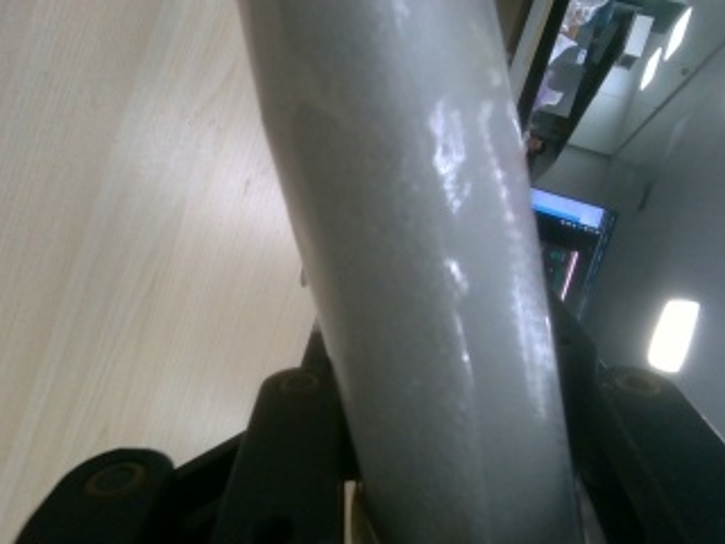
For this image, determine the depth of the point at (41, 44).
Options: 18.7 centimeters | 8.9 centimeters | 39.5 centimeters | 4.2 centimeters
18.7 centimeters
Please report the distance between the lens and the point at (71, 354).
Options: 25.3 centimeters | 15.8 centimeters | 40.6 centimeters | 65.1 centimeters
25.3 centimeters
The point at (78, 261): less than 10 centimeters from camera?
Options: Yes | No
No
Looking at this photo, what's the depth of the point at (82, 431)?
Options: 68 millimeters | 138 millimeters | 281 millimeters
281 millimeters
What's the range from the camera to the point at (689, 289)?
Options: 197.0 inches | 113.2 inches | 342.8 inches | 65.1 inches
113.2 inches
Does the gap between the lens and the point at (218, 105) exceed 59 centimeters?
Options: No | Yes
No
